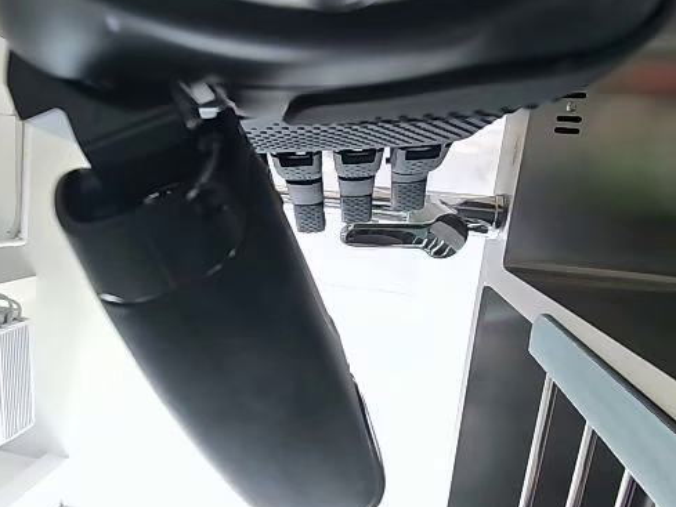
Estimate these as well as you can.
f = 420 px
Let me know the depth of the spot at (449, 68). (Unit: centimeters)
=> 5.8 centimeters.
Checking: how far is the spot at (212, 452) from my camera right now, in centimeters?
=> 8.2 centimeters.
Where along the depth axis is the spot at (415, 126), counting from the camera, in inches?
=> 3.2 inches.
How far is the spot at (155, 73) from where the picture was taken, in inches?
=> 2.1 inches.
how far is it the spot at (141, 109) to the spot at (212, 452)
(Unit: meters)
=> 0.066 meters.
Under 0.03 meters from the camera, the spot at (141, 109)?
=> No.
